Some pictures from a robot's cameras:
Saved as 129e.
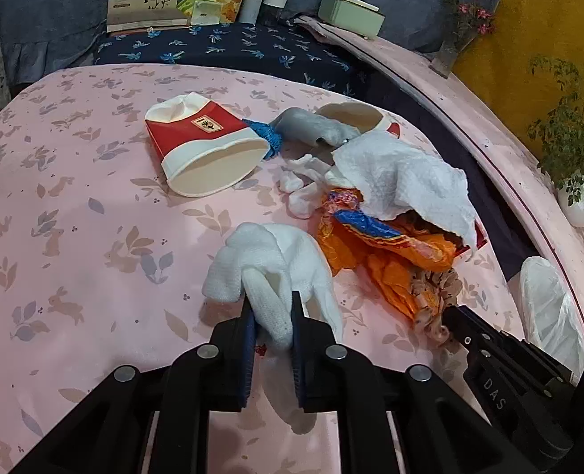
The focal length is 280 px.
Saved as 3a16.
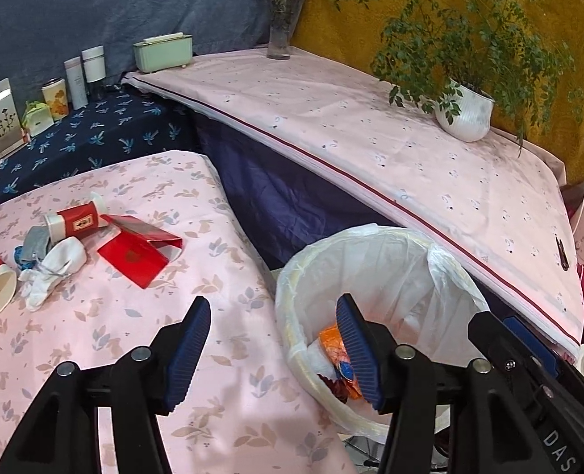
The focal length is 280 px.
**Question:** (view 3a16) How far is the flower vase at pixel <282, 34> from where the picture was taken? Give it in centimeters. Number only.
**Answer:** 87.8

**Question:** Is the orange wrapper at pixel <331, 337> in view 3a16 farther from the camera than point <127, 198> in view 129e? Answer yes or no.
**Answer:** yes

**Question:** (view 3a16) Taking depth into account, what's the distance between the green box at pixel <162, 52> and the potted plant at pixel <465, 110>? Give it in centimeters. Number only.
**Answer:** 89.5

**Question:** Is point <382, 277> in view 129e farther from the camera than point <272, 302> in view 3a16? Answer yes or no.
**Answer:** no

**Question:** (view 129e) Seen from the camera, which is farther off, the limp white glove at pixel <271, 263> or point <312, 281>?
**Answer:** point <312, 281>

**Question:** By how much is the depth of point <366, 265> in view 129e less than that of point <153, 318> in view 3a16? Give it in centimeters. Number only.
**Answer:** 4.9

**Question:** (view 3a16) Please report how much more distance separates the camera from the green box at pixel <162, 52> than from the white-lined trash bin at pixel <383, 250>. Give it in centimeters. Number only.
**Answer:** 30.3

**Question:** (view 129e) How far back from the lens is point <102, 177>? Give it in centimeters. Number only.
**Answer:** 17.5

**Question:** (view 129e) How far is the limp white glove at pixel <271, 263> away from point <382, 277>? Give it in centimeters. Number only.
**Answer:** 9.7

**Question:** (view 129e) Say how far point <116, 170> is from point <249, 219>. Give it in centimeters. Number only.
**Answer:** 11.6

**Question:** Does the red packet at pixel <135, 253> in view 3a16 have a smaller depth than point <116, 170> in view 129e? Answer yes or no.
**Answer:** no

